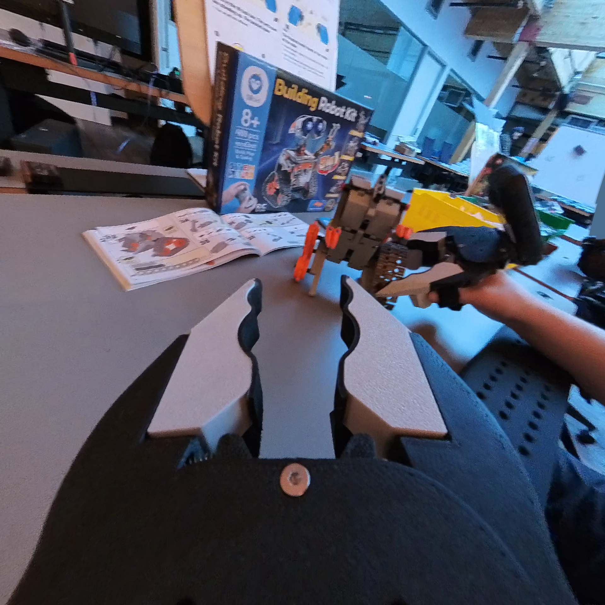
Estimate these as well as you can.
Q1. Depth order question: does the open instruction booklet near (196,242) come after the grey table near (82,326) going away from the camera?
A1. Yes.

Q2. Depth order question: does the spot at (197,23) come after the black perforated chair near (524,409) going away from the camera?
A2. Yes.

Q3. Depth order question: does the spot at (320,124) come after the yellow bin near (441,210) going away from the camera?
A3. No.

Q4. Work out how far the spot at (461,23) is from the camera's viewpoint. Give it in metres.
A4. Around 4.93 metres.

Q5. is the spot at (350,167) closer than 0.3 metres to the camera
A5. No.

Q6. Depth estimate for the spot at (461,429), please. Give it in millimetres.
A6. Around 62 millimetres.

